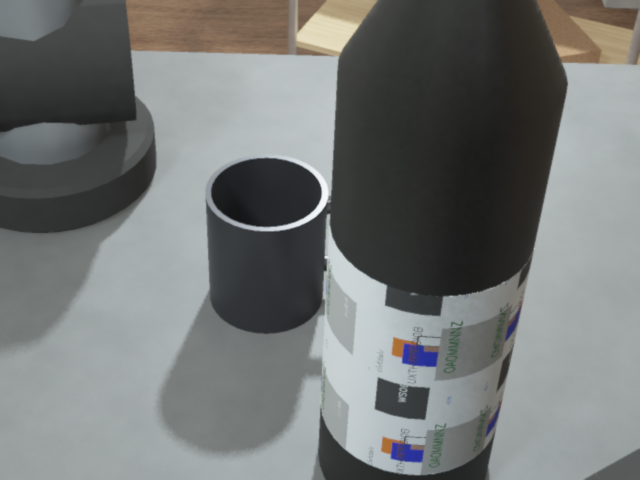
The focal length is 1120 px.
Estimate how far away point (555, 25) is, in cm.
169.1
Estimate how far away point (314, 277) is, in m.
0.64
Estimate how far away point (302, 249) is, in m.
0.61
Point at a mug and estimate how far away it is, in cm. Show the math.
Position in the image: (266, 259)
Edge pixels: (266, 155), (273, 332)
Span in the image = √((273 - 266)² + (332 - 155)²) = 177 px
True span ≈ 10.1 cm
Distance = focal length · true span / span in the image = 1120 · 10.1 / 177 = 63.9 cm
